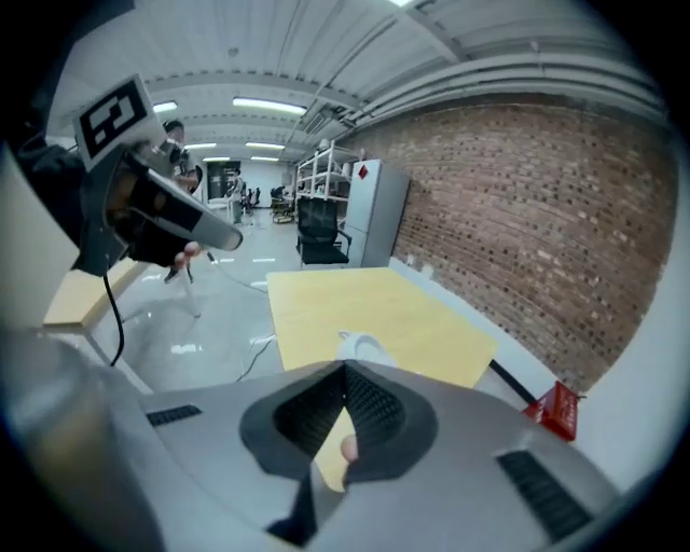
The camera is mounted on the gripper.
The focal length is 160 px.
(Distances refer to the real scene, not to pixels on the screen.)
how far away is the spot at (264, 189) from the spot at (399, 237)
443cm.
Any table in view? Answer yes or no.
Yes.
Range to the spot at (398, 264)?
193cm.
